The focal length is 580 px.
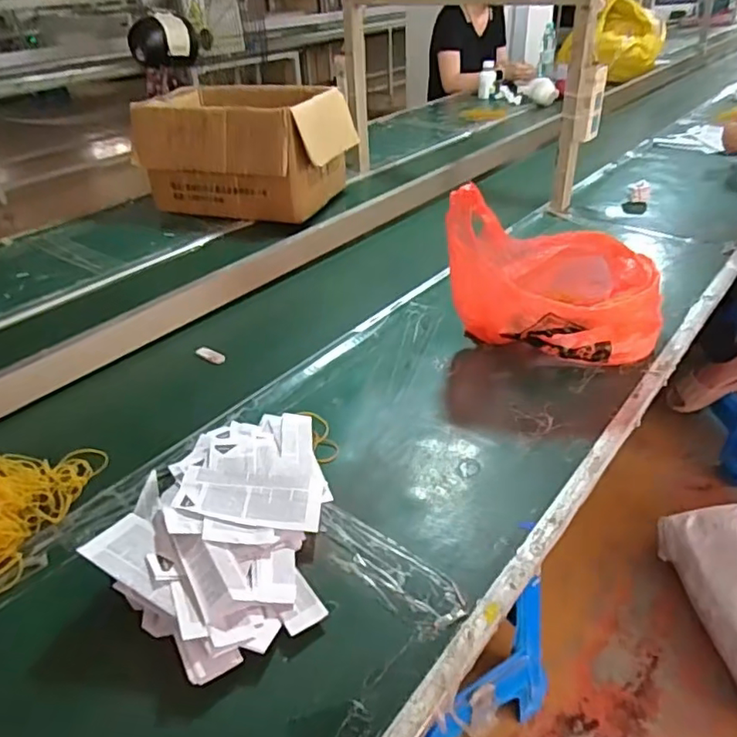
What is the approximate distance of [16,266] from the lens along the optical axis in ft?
3.73

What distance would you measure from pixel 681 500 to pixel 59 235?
165.9cm

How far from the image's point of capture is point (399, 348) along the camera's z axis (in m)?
0.86

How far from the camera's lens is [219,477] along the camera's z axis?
604 mm

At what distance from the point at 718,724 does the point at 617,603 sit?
26.1 cm

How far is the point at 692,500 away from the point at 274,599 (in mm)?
1399

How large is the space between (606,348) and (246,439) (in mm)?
485

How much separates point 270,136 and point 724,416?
1324 mm

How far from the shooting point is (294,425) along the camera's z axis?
70.9 centimetres

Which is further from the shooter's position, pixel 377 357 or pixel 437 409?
pixel 377 357

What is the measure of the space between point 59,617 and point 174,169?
3.367ft

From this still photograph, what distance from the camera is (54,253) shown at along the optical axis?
1.19m

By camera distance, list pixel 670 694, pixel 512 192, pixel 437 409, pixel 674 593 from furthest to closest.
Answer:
pixel 512 192
pixel 674 593
pixel 670 694
pixel 437 409

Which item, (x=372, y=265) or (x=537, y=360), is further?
(x=372, y=265)

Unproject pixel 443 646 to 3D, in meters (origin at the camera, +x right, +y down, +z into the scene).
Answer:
(0.062, 0.231, 0.483)

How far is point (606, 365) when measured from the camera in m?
0.79

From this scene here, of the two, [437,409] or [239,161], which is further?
[239,161]

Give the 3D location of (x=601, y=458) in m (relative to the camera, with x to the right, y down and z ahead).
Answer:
(0.262, 0.101, 0.655)

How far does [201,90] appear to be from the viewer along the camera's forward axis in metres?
1.44

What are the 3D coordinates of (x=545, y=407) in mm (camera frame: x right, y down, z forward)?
(222, 49, 732)

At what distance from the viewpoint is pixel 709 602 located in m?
1.13

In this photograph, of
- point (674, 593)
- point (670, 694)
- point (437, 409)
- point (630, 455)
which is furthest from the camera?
point (630, 455)

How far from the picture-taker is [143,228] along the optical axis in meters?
1.29
